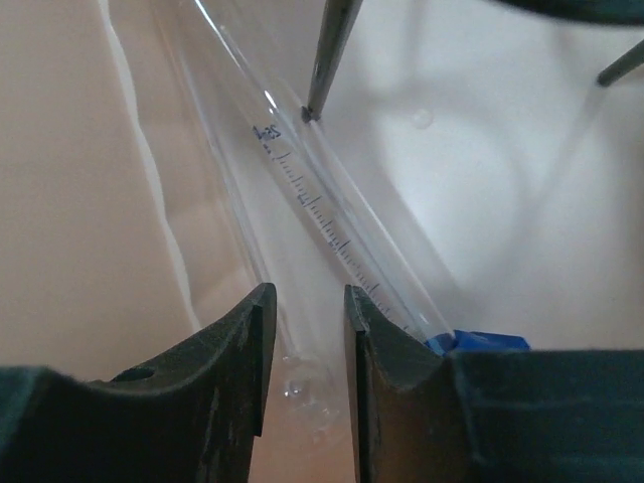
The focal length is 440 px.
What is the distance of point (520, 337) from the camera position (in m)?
0.174

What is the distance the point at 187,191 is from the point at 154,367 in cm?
10.7

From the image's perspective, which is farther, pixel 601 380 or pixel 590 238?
pixel 590 238

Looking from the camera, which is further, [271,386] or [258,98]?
[271,386]

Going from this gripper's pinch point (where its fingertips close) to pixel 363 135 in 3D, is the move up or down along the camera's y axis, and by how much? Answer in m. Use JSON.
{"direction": "up", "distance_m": 0.058}

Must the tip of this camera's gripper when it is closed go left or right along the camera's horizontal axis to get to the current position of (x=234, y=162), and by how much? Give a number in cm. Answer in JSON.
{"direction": "left", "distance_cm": 3.1}

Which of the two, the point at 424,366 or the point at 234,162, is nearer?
the point at 424,366

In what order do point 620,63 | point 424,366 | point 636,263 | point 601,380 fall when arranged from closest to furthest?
point 601,380
point 424,366
point 620,63
point 636,263

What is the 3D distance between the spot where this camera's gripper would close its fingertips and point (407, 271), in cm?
4.6

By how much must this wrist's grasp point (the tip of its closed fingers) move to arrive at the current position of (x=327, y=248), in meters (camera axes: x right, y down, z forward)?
(0.006, -0.015, 0.026)

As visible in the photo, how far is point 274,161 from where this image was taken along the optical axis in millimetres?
170

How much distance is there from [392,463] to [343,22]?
0.070m

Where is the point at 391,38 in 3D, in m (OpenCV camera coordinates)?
(0.025, -0.074, 0.157)

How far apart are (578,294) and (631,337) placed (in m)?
0.028

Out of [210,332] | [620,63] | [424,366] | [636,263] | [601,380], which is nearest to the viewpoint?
[601,380]

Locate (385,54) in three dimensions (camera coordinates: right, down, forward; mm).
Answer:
(23, -68, 159)

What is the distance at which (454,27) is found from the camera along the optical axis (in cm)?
15.4

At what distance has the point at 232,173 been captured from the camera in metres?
0.175

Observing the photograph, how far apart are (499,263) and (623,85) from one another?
0.076 m

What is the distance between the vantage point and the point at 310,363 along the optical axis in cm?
18.7

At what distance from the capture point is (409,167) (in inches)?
6.55

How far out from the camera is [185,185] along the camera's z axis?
17.4cm

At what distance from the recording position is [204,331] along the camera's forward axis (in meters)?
0.101

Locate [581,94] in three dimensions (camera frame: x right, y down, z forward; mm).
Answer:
(93, -53, 154)

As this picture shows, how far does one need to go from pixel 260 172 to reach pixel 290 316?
0.201ft

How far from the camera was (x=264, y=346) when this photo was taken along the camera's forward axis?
0.419 ft

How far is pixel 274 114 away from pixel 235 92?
0.67 inches
